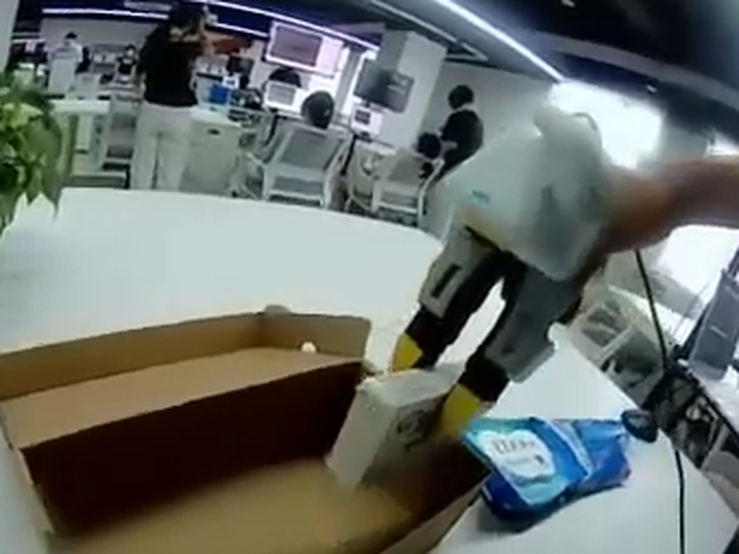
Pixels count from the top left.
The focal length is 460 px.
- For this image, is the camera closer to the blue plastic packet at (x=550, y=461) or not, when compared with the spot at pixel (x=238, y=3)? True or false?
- true
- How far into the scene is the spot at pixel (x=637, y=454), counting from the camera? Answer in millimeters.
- approximately 623 mm
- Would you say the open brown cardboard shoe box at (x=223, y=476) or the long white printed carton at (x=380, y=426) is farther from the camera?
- the open brown cardboard shoe box
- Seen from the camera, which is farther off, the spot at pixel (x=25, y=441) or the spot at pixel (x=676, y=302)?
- the spot at pixel (x=676, y=302)
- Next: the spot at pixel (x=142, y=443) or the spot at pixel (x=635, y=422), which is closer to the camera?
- the spot at pixel (x=142, y=443)
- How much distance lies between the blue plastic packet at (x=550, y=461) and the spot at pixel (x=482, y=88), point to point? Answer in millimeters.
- approximately 5973 mm
